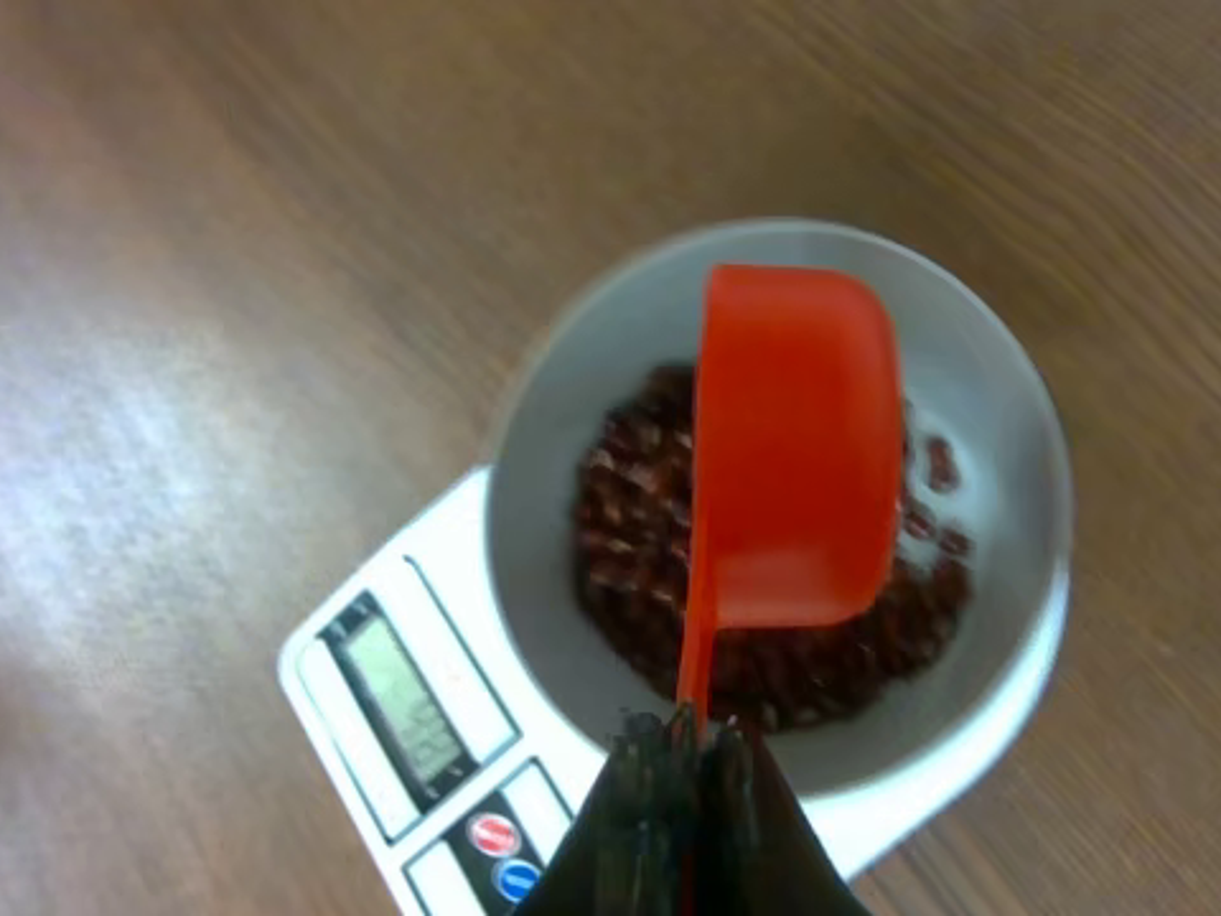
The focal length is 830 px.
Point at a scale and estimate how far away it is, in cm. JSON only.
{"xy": [461, 767], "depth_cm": 23.6}
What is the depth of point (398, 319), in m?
0.30
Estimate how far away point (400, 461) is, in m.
0.29
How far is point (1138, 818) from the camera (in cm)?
21.3
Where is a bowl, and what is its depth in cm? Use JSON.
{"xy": [629, 329], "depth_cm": 19.4}
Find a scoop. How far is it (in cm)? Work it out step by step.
Location: (800, 405)
Edge pixels: (692, 489), (895, 502)
Apparent span = sqrt((895 - 692)^2 + (502 - 489)^2) = 203 px
True span: about 3.0 cm
Distance from the camera = focal length * true span / apparent span = 830 * 3.0 / 203 = 12.3 cm
